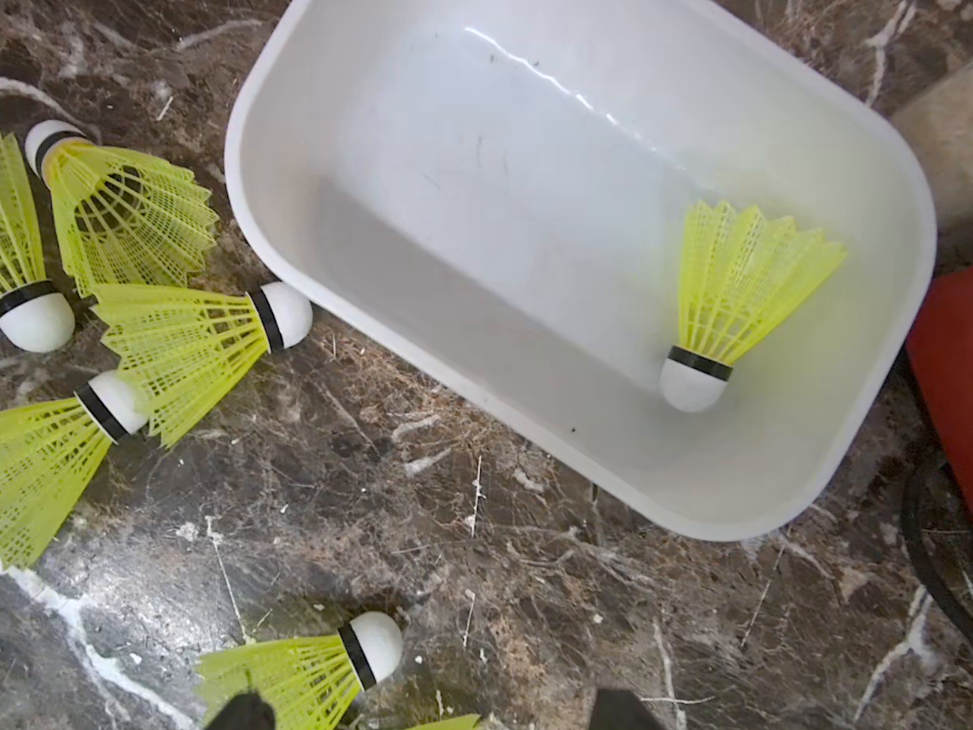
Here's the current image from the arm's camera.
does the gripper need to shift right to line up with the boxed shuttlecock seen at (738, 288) yes
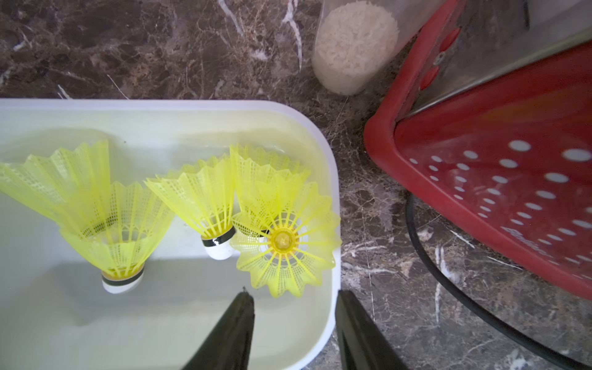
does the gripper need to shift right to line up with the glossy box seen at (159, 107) no
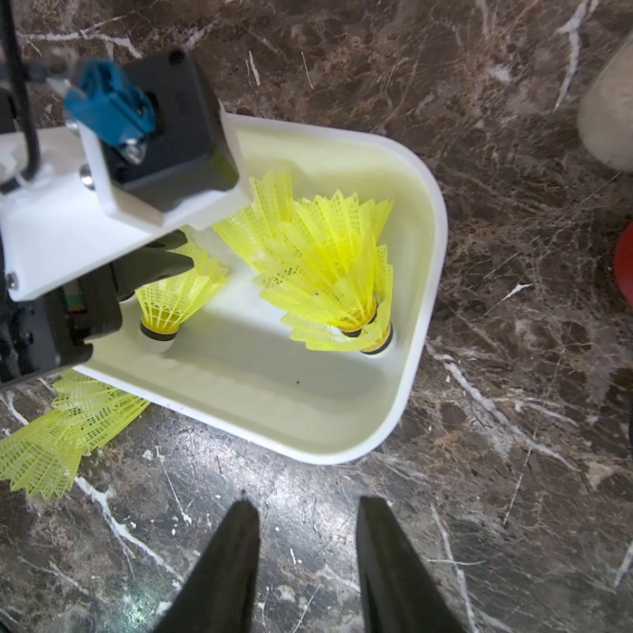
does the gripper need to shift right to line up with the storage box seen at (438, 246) yes
